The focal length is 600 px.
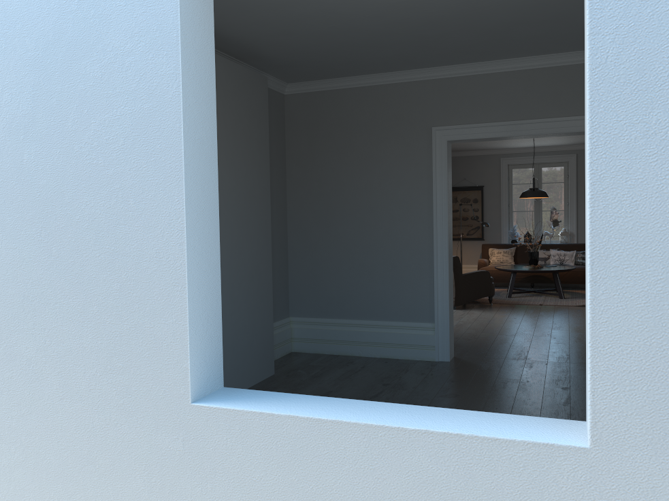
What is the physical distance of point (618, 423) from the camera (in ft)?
4.90

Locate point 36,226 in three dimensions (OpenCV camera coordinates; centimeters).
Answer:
(-106, -9, 214)

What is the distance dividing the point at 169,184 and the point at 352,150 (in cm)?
415

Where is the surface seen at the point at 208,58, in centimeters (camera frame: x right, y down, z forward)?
(-43, -65, 204)

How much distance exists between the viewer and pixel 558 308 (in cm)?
879

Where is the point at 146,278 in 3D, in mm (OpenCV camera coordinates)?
(-618, 92, 1982)

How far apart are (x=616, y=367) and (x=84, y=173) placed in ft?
5.69

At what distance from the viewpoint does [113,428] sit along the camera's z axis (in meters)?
2.06

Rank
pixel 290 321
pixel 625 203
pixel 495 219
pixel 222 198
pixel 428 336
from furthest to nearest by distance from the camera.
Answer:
pixel 495 219 → pixel 290 321 → pixel 428 336 → pixel 222 198 → pixel 625 203

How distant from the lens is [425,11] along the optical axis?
13.3 ft

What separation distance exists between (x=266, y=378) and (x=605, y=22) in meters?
4.28

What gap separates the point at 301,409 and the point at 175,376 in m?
0.43

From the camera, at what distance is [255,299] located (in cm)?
502

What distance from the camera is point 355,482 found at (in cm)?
175

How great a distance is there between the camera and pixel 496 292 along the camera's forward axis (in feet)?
34.7

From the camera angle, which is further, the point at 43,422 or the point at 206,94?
the point at 43,422

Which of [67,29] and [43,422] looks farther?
[43,422]

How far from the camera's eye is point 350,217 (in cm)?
599

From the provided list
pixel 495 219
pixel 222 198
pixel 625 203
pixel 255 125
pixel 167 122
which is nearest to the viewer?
pixel 625 203

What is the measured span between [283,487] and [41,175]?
4.44 ft

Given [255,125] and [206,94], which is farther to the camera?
[255,125]

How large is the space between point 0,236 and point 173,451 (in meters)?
1.02

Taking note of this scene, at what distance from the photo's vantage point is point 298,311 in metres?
6.25
